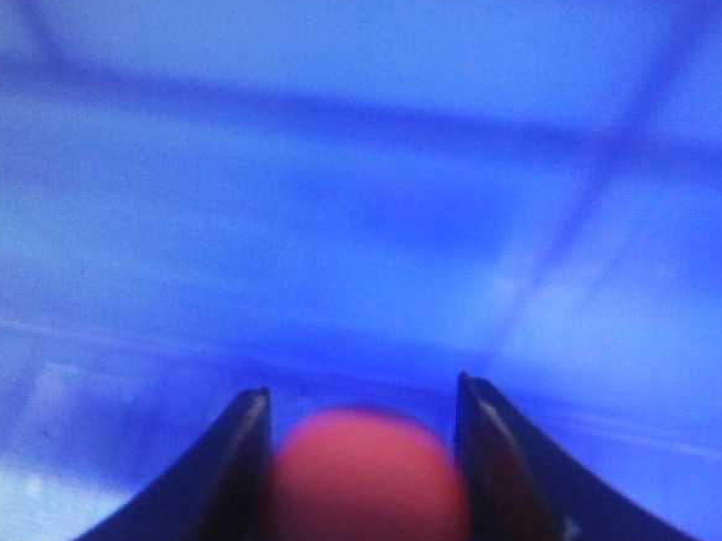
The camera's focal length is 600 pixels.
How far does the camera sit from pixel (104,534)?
Estimated at 2.7 inches.
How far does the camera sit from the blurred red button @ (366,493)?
Estimated at 3.8 inches.
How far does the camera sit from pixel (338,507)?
Estimated at 3.8 inches.
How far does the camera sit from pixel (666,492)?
Estimated at 6.8 inches.
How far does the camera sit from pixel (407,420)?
Estimated at 4.4 inches.
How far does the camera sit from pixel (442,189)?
Estimated at 3.6 inches.
